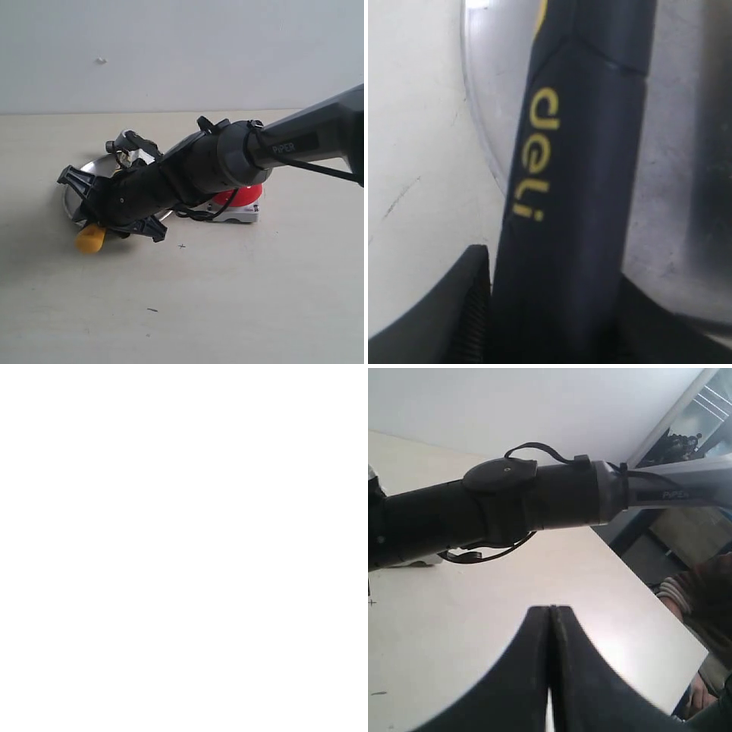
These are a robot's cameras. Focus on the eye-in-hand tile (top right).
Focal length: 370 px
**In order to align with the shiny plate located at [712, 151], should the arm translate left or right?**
right

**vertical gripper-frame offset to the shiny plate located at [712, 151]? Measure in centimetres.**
up by 4 cm

